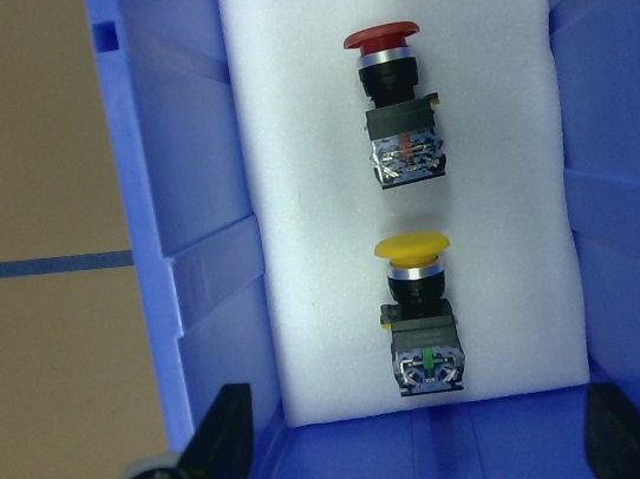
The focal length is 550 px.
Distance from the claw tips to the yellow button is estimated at 0.116 m.
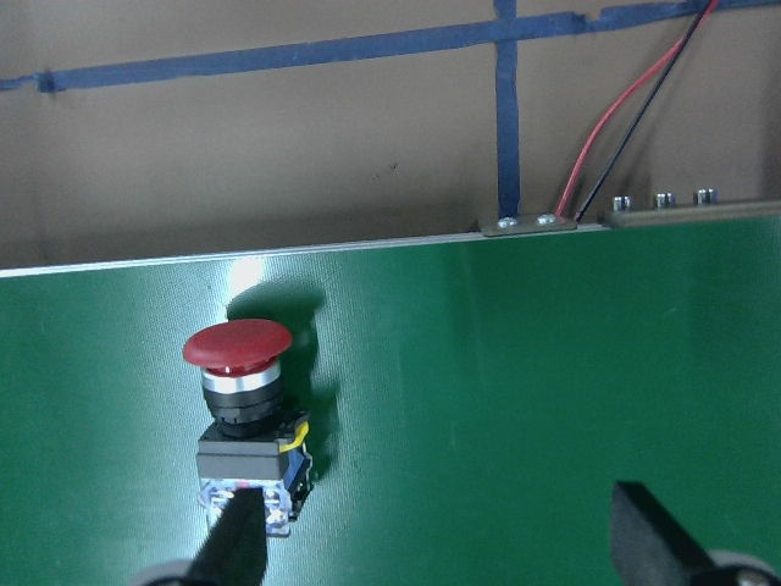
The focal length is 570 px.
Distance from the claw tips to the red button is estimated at 0.091 m.
